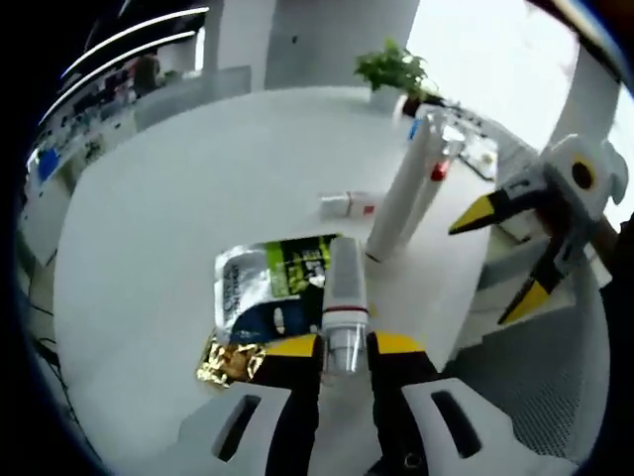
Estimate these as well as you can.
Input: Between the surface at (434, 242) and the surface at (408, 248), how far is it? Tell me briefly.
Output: Estimated: 53 millimetres.
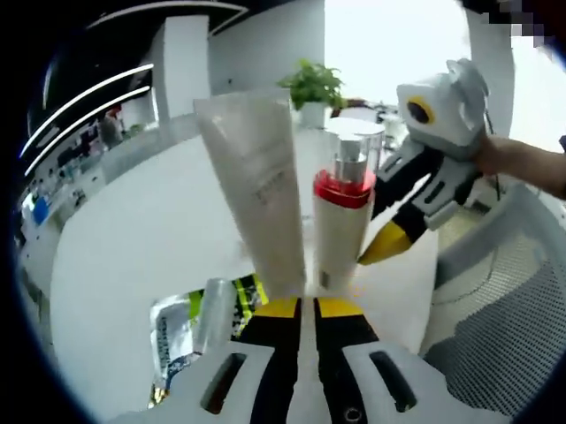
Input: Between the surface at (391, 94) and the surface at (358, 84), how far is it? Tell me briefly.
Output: Estimated: 390 millimetres.
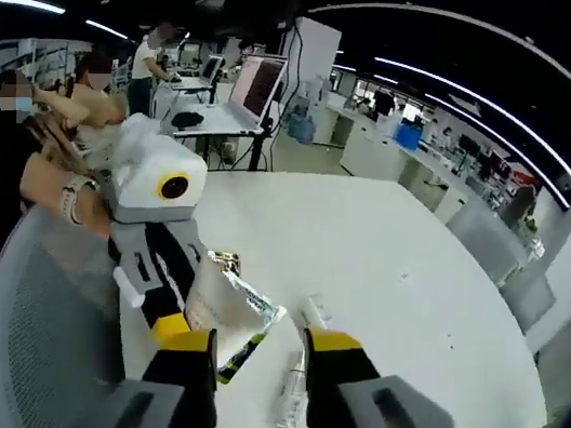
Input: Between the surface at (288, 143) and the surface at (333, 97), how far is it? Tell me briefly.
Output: Estimated: 1123 millimetres.
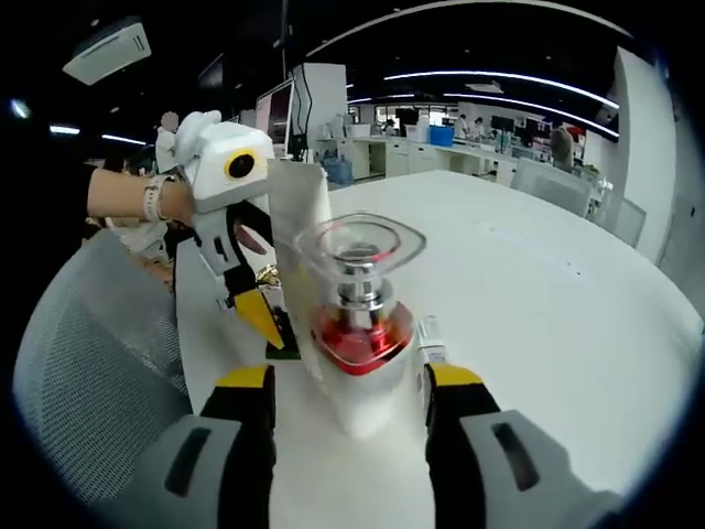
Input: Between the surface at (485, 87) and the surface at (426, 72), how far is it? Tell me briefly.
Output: Estimated: 1350 millimetres.
